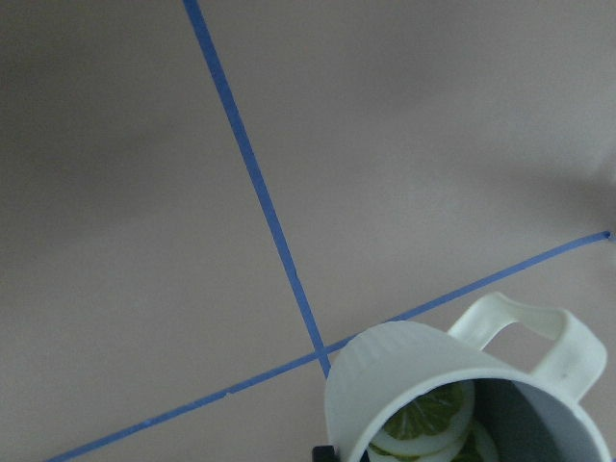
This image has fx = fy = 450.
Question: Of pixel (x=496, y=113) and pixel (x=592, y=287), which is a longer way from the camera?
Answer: Pixel (x=592, y=287)

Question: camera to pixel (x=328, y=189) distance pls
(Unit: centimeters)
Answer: 40.6 cm

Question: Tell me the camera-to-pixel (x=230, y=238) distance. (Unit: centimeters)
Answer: 39.9 cm

